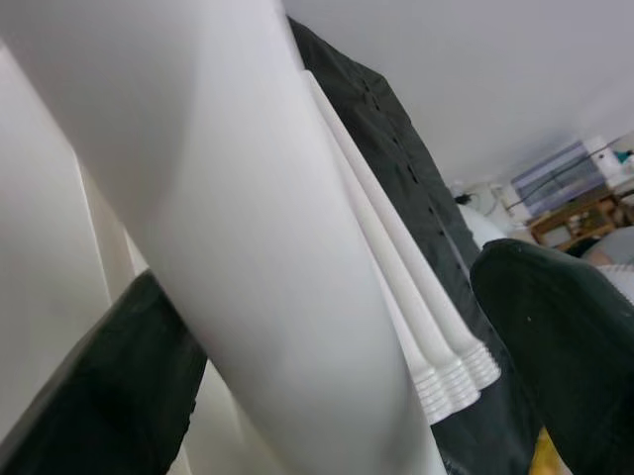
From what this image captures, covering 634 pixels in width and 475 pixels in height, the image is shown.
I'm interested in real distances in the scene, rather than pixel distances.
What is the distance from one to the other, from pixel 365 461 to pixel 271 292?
0.121 feet

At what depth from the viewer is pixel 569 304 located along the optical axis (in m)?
0.07

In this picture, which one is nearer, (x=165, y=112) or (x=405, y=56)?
(x=165, y=112)

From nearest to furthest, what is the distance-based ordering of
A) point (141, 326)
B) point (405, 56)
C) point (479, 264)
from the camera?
point (141, 326), point (479, 264), point (405, 56)

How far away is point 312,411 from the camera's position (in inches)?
2.70

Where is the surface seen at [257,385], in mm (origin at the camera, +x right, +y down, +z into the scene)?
(-12, 26, 68)

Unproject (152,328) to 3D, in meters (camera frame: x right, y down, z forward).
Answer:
(-0.027, 0.015, 0.063)

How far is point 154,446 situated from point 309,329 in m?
0.03

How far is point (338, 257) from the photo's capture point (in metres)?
0.07

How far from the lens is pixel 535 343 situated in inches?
2.88

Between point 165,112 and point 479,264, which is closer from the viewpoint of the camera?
point 165,112

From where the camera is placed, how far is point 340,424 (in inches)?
2.73

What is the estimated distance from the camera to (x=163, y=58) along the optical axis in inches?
2.52

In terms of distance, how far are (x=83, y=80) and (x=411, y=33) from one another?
0.84 meters

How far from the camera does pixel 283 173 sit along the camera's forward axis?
0.06 meters

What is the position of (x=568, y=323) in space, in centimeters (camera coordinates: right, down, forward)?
(3.9, 1.4, 6.6)

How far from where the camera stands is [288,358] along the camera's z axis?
66 millimetres

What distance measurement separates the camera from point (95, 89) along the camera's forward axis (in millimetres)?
64

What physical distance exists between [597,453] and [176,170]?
0.08m

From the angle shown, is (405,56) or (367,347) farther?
(405,56)

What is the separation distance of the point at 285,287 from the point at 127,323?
25 mm

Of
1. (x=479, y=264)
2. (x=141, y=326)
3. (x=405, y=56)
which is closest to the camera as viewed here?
(x=141, y=326)
